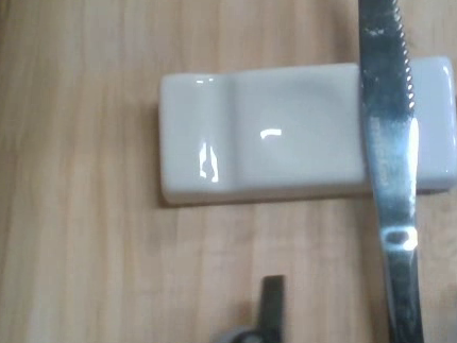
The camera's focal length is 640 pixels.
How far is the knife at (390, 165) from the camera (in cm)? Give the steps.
Real span ≈ 1.6 cm
Opposite edges: (368, 167), (416, 163)
Span in the image = √((416 - 368)² + (167 - 163)²) = 48 px
Distance from the camera = focal length · real span / span in the image = 640 · 1.6 / 48 = 21.3 cm
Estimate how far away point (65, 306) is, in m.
0.224
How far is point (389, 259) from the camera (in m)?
0.210
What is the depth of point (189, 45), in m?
0.249
